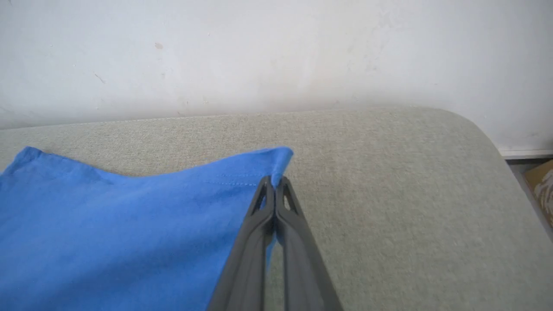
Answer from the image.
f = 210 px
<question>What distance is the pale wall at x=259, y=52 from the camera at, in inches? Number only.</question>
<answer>11.5</answer>
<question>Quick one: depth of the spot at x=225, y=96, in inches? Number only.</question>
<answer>14.1</answer>
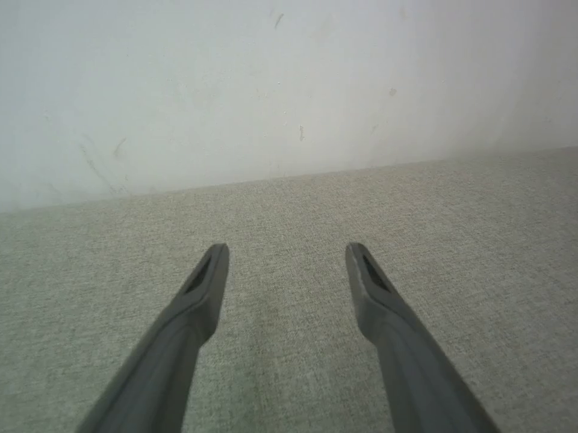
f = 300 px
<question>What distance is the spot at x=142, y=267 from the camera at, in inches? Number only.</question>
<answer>7.2</answer>
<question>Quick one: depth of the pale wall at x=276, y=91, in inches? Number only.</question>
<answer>14.1</answer>
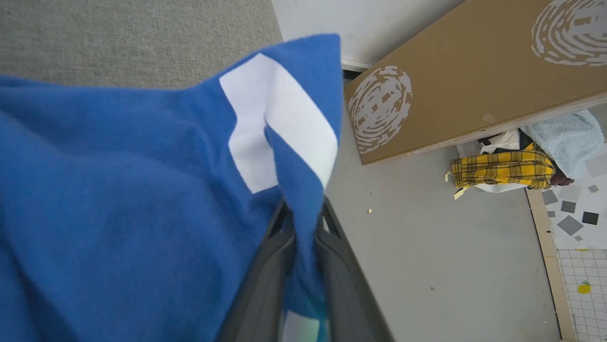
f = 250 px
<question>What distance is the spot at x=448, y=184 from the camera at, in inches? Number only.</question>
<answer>36.3</answer>
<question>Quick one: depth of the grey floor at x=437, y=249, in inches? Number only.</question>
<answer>32.1</answer>
